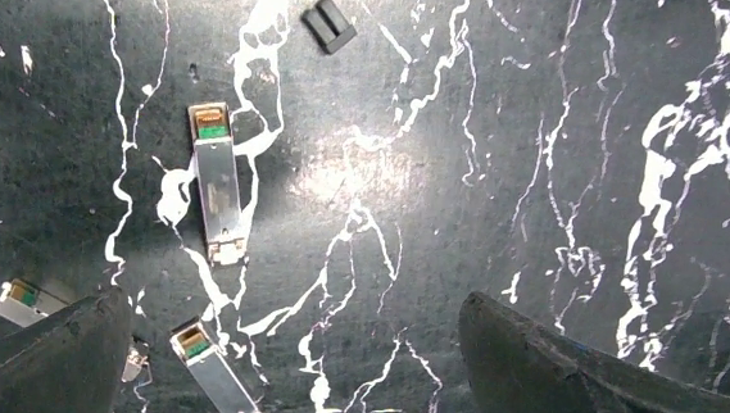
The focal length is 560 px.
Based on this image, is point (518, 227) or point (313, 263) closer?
point (313, 263)

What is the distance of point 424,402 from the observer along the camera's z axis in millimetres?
270

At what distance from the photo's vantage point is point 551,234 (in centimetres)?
26.5

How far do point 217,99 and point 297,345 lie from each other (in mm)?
108

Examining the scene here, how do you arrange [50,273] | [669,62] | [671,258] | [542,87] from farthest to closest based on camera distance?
[671,258] > [669,62] > [542,87] > [50,273]

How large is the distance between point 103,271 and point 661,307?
0.921 ft

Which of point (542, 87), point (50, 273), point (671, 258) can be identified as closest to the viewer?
point (50, 273)

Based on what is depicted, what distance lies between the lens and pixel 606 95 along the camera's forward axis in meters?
0.251

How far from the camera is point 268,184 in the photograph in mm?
205

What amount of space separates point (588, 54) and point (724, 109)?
8.7 cm

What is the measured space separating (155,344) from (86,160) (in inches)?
3.02

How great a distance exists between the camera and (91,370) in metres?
0.114

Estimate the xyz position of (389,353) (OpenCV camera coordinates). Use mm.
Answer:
(10, 67, 252)

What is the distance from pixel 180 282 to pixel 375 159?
89 millimetres

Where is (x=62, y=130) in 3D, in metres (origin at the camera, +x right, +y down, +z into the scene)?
(-0.099, -0.025, 0.172)

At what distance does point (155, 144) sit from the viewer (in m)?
0.185

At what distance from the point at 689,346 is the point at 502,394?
0.867ft

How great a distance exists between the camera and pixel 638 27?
0.245m

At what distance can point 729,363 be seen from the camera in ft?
1.153

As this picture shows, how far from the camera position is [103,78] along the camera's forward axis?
17.2 cm

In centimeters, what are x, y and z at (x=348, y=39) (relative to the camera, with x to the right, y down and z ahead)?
(-0.7, -5.9, 19.9)

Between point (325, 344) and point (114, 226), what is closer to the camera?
point (114, 226)

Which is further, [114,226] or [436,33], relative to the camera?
[436,33]
